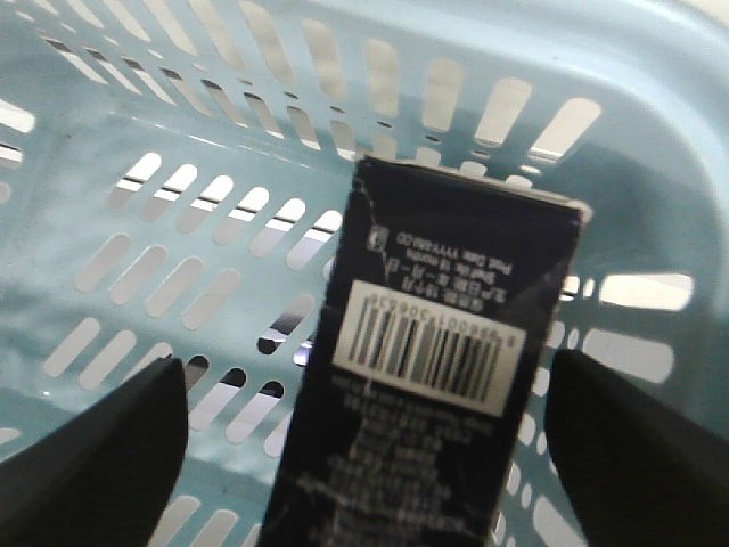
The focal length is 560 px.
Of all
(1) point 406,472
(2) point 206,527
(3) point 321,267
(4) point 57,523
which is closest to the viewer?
(4) point 57,523

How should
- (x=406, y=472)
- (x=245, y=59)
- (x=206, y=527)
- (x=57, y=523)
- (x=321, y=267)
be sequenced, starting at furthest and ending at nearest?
(x=321, y=267)
(x=206, y=527)
(x=245, y=59)
(x=406, y=472)
(x=57, y=523)

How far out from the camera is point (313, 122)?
0.671ft

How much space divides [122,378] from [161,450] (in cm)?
17.4

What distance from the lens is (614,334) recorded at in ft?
0.498

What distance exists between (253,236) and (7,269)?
0.385 feet

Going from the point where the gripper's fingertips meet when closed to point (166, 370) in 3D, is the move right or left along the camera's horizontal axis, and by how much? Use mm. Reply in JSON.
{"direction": "left", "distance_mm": 38}

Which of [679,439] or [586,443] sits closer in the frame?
[679,439]

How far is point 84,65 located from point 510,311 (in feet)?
0.697

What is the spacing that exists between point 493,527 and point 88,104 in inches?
9.98

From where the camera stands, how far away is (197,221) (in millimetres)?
264

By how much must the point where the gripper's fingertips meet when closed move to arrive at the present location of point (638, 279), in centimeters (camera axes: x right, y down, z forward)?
(7.1, -2.3, 2.7)

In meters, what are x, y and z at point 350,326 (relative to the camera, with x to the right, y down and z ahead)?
(-0.002, 0.013, 0.098)

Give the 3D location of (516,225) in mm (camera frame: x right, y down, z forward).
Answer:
(27, -5, 99)

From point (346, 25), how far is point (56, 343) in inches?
8.63

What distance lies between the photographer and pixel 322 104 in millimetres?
183

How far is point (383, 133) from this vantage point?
19.2 cm

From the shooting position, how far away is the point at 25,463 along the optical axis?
2.98 inches

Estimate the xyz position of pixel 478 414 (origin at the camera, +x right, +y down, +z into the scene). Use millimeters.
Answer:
(19, 27, 95)

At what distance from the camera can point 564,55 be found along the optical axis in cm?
11.5

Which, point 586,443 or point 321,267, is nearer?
point 586,443

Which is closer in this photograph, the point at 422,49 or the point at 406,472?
the point at 406,472

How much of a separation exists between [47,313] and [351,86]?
196 millimetres

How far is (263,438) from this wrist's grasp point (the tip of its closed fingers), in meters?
0.151

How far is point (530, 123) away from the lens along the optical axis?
0.147 meters

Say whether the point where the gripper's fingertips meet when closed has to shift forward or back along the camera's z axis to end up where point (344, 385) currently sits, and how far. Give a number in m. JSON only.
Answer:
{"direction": "back", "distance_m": 0.023}

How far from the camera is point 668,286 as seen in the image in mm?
132
